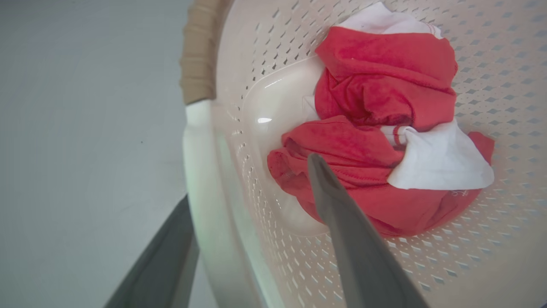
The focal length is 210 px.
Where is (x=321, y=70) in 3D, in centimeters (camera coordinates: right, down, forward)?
(5.4, -8.6, 23.3)

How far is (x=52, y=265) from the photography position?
21.8cm

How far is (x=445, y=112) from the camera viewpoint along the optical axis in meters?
0.186

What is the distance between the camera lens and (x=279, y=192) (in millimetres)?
227

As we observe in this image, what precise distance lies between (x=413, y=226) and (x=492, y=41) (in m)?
0.204

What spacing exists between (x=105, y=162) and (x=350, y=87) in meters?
0.268

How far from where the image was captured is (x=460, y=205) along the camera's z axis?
0.669ft

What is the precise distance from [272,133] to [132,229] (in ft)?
0.624

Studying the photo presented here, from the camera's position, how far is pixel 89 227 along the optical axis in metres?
0.222

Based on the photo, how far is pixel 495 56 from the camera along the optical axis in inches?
8.04

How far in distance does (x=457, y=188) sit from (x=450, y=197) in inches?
0.57

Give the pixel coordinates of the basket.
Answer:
(274, 39)

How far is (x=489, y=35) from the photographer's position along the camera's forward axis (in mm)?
198

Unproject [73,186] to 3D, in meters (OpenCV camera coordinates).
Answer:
(-0.217, 0.043, 0.218)

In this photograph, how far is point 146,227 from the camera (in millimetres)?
231
